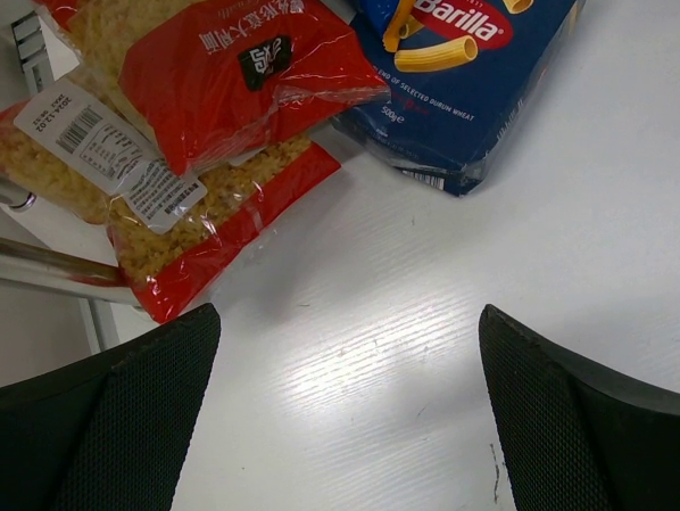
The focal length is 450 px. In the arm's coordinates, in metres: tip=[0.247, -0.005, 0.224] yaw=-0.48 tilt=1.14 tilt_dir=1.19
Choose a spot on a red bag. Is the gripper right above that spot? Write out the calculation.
Red bag: pixel (227, 64)
Spot straight below the gripper: (413, 347)
Error right in the picture ≈ -0.092 m
Error up in the picture ≈ 0.158 m
Picture right, in the arm's axes = (cos(yaw), sin(yaw)) = (cos(-0.48), sin(-0.48)) = (0.887, -0.462)
Picture up, in the arm's axes = (-sin(yaw), cos(yaw)) = (0.462, 0.887)
Move = error right × picture right + error up × picture up = -0.092 × (0.887, -0.462) + 0.158 × (0.462, 0.887) = (-0.009, 0.183) m
New position = tip + move = (0.247, -0.005) + (-0.009, 0.183) = (0.238, 0.178) m
Length of the move = √((-0.009)² + 0.183²) = 0.183 m
Lined up (within 0.02 m)? 0.183 ≥ 0.02, so no
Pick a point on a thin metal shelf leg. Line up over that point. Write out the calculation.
Thin metal shelf leg: pixel (51, 269)
Spot straight below the gripper: (413, 347)
Error right in the picture ≈ -0.184 m
Error up in the picture ≈ 0.034 m
Picture right, in the arm's axes = (cos(yaw), sin(yaw)) = (cos(-0.48), sin(-0.48)) = (0.887, -0.462)
Picture up, in the arm's axes = (-sin(yaw), cos(yaw)) = (0.462, 0.887)
Move = error right × picture right + error up × picture up = -0.184 × (0.887, -0.462) + 0.034 × (0.462, 0.887) = (-0.147, 0.115) m
New position = tip + move = (0.247, -0.005) + (-0.147, 0.115) = (0.100, 0.110) m
Length of the move = √((-0.147)² + 0.115²) = 0.187 m
Lined up to begin with (within 0.02 m)? 0.187 ≥ 0.02, so no
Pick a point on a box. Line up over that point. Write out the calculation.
Box: pixel (478, 87)
Spot straight below the gripper: (413, 347)
Error right in the picture ≈ 0.056 m
Error up in the picture ≈ 0.178 m
Picture right, in the arm's axes = (cos(yaw), sin(yaw)) = (cos(-0.48), sin(-0.48)) = (0.887, -0.462)
Picture up, in the arm's axes = (-sin(yaw), cos(yaw)) = (0.462, 0.887)
Move = error right × picture right + error up × picture up = 0.056 × (0.887, -0.462) + 0.178 × (0.462, 0.887) = (0.132, 0.132) m
New position = tip + move = (0.247, -0.005) + (0.132, 0.132) = (0.379, 0.127) m
Length of the move = √(0.132² + 0.132²) = 0.187 m
Lined up to begin with (within 0.02 m)? 0.187 ≥ 0.02, so no
